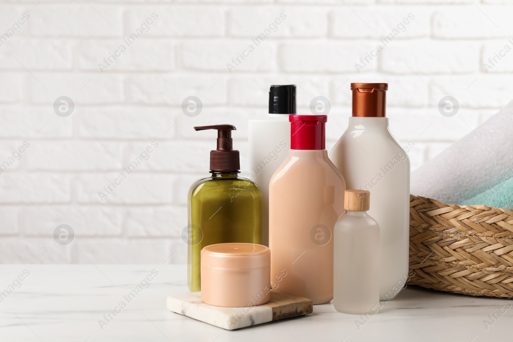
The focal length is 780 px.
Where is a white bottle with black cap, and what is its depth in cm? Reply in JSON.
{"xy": [271, 144], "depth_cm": 80.4}
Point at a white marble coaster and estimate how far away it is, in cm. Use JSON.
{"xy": [239, 313], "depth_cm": 69.4}
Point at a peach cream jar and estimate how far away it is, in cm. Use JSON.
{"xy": [235, 275], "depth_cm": 70.4}
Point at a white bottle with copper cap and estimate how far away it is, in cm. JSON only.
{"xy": [378, 178], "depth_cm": 75.5}
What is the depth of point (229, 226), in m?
0.774
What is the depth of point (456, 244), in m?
0.765
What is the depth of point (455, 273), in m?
0.775
